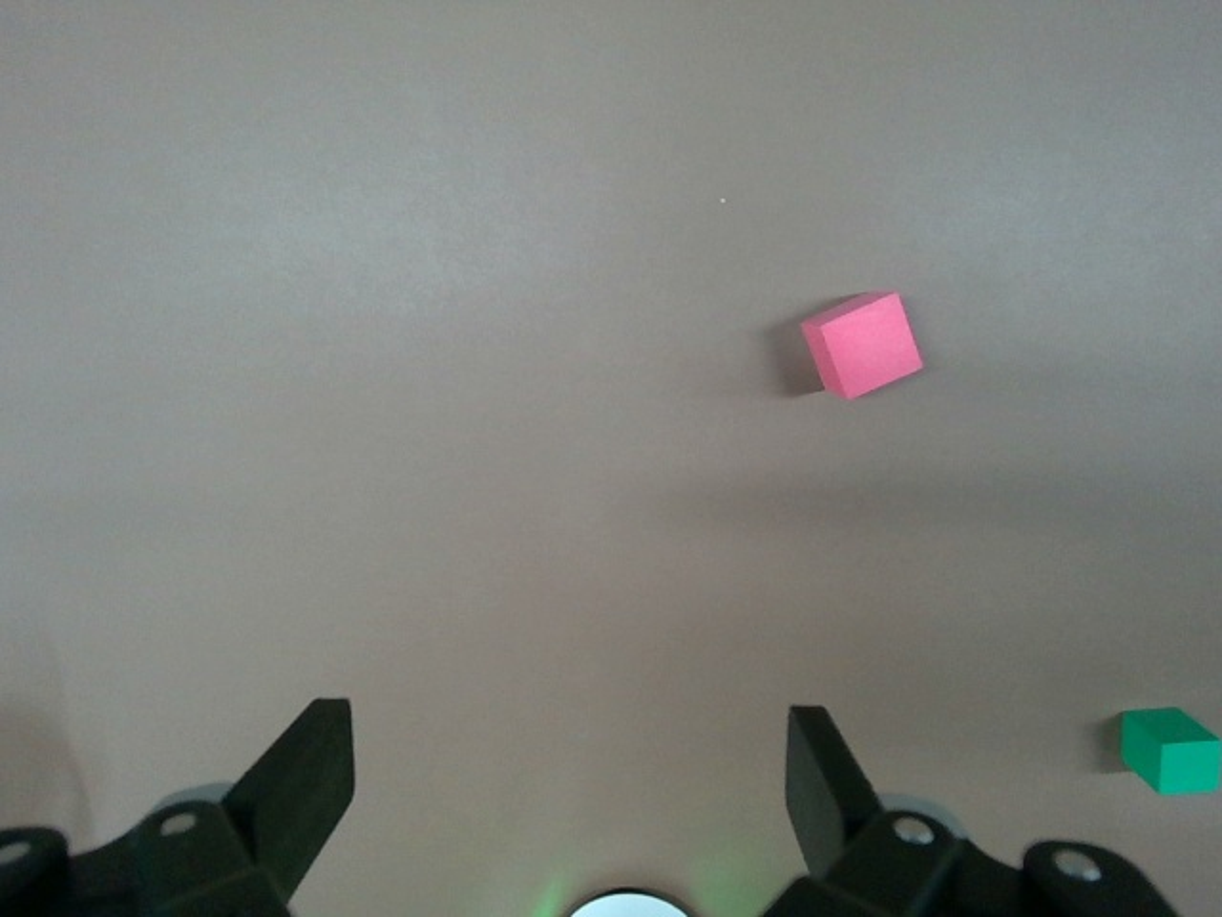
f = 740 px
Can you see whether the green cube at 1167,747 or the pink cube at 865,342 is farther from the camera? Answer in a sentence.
My answer is the green cube.
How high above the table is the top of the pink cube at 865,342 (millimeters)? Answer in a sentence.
Its top is 60 mm up.
